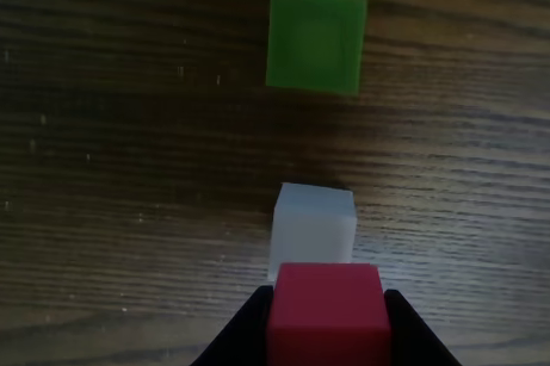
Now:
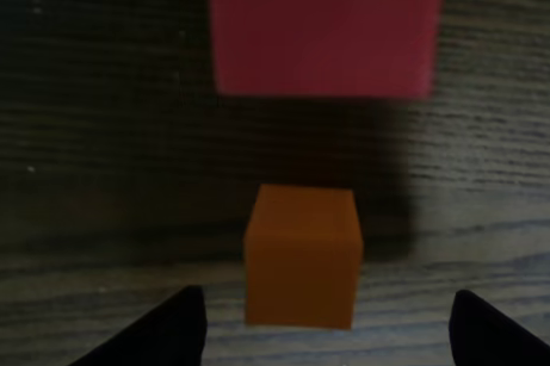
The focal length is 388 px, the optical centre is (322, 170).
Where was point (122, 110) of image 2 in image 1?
[186, 275]
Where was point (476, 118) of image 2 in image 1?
[417, 281]
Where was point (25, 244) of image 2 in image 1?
[114, 356]
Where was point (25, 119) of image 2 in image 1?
[124, 280]
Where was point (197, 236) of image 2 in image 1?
hidden
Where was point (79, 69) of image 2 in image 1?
[162, 252]
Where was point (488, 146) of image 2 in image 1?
[426, 297]
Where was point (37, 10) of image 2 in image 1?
[140, 220]
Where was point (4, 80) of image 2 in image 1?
[114, 257]
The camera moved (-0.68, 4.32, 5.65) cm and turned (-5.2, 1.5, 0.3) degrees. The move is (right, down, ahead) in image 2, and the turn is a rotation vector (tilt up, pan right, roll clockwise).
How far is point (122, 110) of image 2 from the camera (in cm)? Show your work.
Same point in image 1: (186, 275)
Lens distortion: small
Without the rotation = (186, 275) rotated by (5.2, -1.5, -0.3) degrees = (178, 240)
Shift in y = 240 − 110 = 130 px
Pixels from centre = 240 − 170 = 70 px
Depth = (focal length × move down − pixels from centre × move ahead) / shift = (388 × 4.32 − 70 × 5.65) / 130 = (1676.16 − 395.5) / 130 = 1280.66 / 130 = 9.9 cm
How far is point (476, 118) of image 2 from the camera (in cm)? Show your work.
Same point in image 1: (417, 281)
Lens distortion: small
Without the rotation = (417, 281) rotated by (5.2, -1.5, -0.3) degrees = (405, 243)
Shift in y = 243 − 118 = 125 px
Pixels from centre = 243 − 170 = 73 px
Depth = (focal length × move down − pixels from centre × move ahead) / shift = (388 × 4.32 − 73 × 5.65) / 125 = (1676.16 − 412.45) / 125 = 1263.71 / 125 = 10.1 cm
